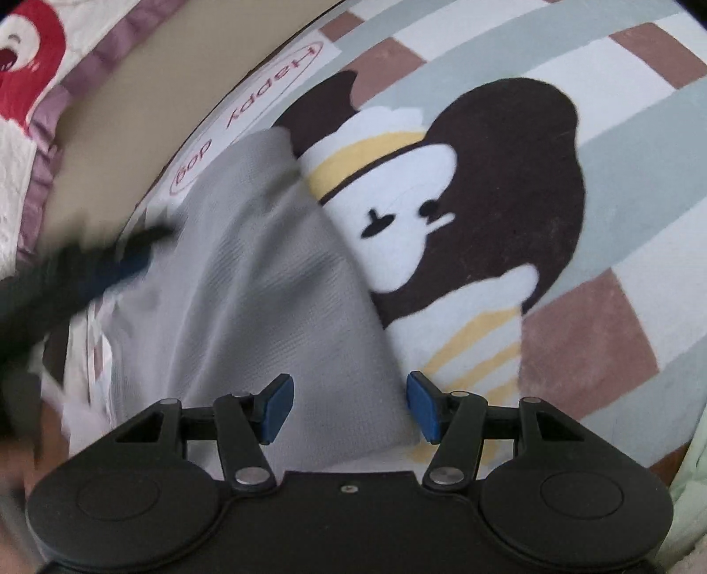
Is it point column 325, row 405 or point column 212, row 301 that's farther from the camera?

Point column 212, row 301

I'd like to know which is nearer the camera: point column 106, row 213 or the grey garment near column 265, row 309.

The grey garment near column 265, row 309

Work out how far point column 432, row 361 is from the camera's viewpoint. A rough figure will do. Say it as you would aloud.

Sixteen centimetres

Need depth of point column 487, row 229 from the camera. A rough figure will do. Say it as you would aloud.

Sixteen centimetres

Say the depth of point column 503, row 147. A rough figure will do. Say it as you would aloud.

Sixteen centimetres

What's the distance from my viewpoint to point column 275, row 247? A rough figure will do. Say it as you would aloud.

Nineteen centimetres

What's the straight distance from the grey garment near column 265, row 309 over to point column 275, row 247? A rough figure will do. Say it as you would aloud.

Four centimetres

